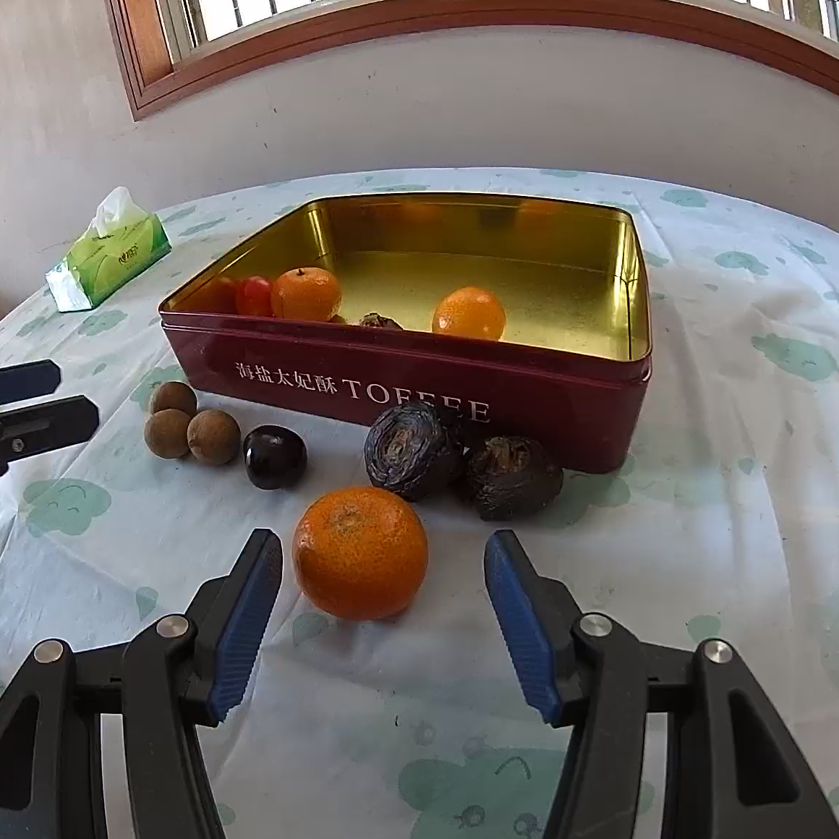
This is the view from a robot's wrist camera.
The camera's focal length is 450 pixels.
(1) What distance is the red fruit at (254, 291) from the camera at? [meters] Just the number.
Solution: 0.264
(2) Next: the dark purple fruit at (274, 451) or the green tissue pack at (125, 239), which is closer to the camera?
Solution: dark purple fruit
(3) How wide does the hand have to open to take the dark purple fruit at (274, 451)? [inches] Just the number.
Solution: 1.0
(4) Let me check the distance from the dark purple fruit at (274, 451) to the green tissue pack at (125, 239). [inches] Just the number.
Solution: 16.1
